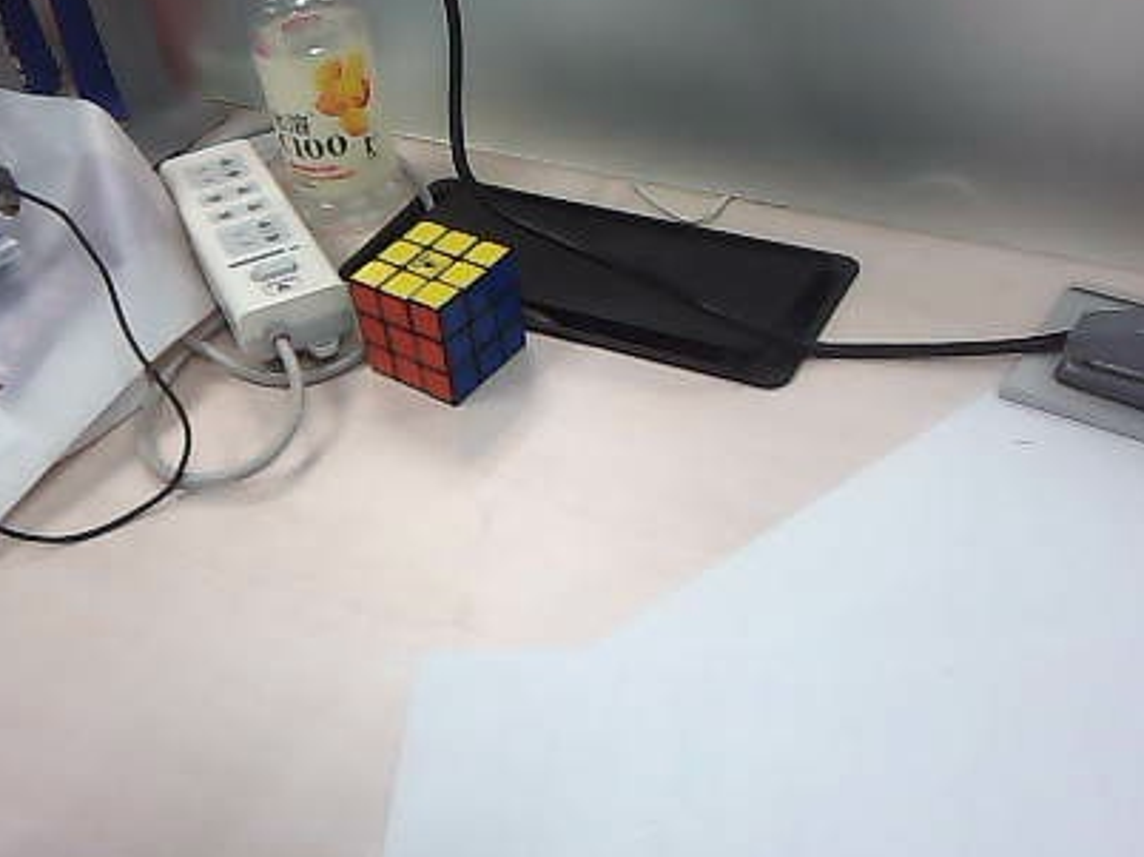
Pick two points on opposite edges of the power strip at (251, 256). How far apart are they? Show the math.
Actual span ≈ 5.7 cm
Edge pixels: (209, 276), (307, 231)
Apparent span = sqrt((307 - 209)^2 + (276 - 231)^2) = 108 px
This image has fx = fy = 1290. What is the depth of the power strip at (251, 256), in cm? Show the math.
Depth = focal length * actual span / apparent span = 1290 * 5.7 / 108 = 68.1 cm
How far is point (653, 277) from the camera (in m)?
0.672
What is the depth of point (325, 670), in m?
0.514
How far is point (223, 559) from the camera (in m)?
0.567
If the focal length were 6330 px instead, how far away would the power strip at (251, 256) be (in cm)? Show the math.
Depth = focal length * actual span / apparent span = 6330 * 5.7 / 108 = 334.1 cm
